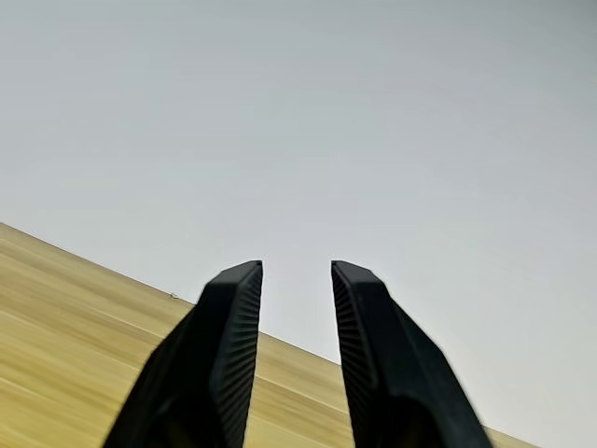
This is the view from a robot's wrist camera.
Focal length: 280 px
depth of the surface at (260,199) Estimated at 0.687 metres.
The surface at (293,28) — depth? The surface at (293,28) sits about 0.640 metres away.
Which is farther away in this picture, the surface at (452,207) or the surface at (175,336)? The surface at (452,207) is more distant.
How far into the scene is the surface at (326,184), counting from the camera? About 0.675 metres from the camera.
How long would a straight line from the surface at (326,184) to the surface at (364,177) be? 0.089 metres or so.
